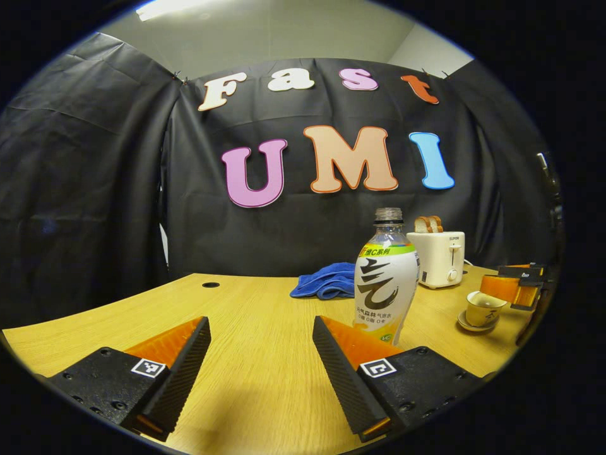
### Estimate the distance between the camera and the point at (163, 311). Answer in a sentence.
The camera sees the point at (163, 311) at a depth of 34.3 cm.

### Estimate the distance between the camera and the point at (359, 348). Answer in a sentence.
The camera sees the point at (359, 348) at a depth of 9.7 cm.

### Estimate the distance between the camera and the point at (281, 316). Answer in a sentence.
The camera sees the point at (281, 316) at a depth of 38.4 cm.

### Estimate the distance between the camera and the point at (216, 194). Answer in a sentence.
The camera sees the point at (216, 194) at a depth of 89.1 cm.

### Estimate the distance between the camera and the point at (208, 170). Answer in a sentence.
The camera sees the point at (208, 170) at a depth of 89.0 cm.

### Estimate the distance between the camera and the point at (194, 244). Answer in a sentence.
The camera sees the point at (194, 244) at a depth of 86.1 cm.

